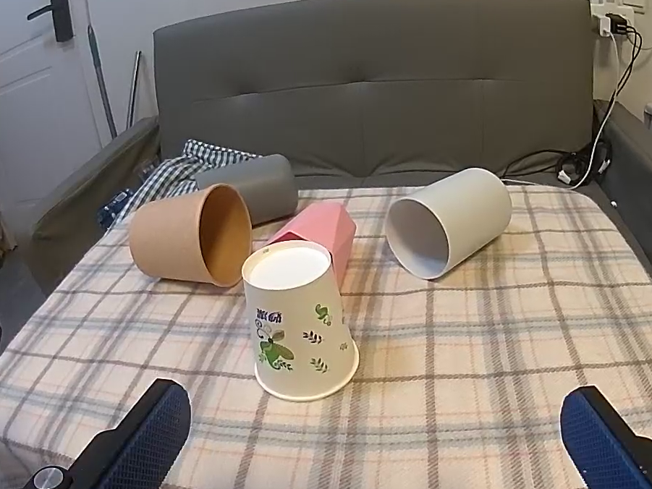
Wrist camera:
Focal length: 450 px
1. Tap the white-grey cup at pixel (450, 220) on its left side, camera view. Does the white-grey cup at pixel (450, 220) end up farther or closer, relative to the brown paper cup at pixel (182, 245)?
farther
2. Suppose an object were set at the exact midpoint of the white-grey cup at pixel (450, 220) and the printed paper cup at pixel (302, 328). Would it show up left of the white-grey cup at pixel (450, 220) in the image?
yes
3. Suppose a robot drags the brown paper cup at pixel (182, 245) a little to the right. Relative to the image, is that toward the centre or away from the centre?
toward the centre
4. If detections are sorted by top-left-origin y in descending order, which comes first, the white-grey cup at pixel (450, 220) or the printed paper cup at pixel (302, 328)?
the printed paper cup
